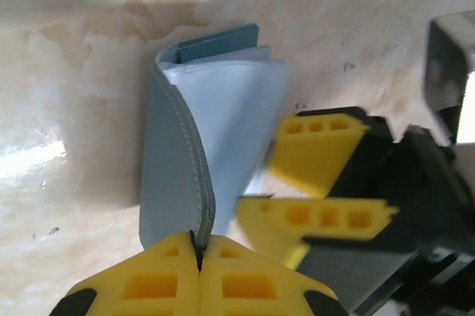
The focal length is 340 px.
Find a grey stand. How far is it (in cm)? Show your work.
Location: (449, 70)
Endpoints: (449, 14), (449, 139)
Apparent size = 139 − 14 = 125 px
Actual size ≈ 4.9 cm
Depth = focal length × actual size ÷ apparent size = 340 × 4.9 ÷ 125 = 13.3 cm
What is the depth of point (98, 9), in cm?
14.1
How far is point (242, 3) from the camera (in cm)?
17.9
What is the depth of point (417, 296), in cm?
13.7
